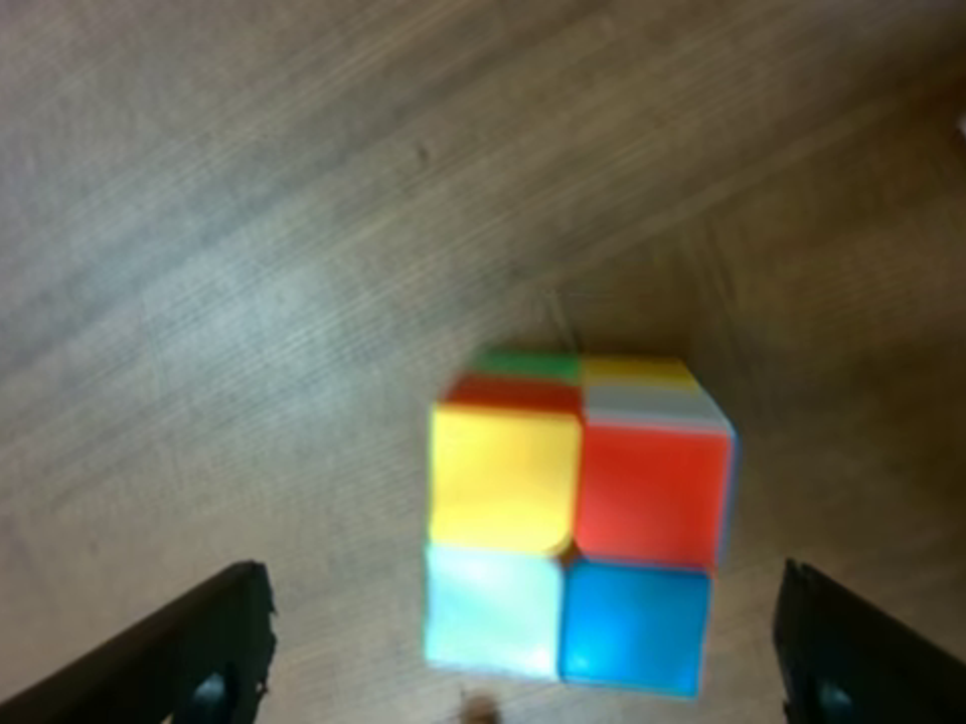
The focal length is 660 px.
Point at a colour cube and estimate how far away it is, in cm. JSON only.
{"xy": [586, 443], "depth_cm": 10.8}
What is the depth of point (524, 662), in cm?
11.8
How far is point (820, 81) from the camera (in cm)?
14.0
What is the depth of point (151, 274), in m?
0.163
